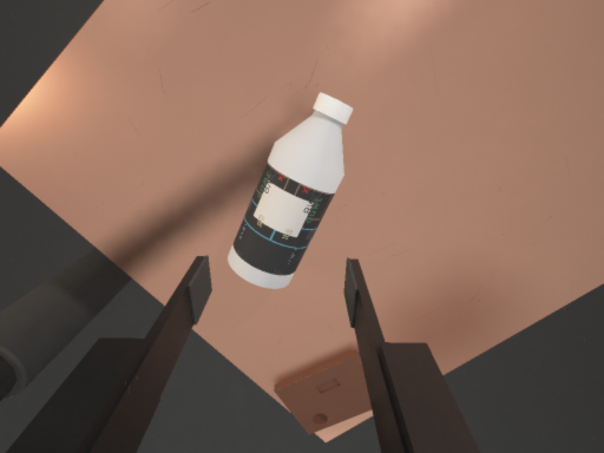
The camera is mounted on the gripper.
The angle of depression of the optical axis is 69 deg.
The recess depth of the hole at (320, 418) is 0.7cm.
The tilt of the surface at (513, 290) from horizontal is 0 deg.
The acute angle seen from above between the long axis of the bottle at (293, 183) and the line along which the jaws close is 67 deg.
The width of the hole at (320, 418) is 2.0cm.
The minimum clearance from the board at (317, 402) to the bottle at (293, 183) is 13.8cm.
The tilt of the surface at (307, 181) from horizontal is 5 deg.
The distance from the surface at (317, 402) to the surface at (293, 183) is 29.8cm.
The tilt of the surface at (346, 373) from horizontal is 0 deg.
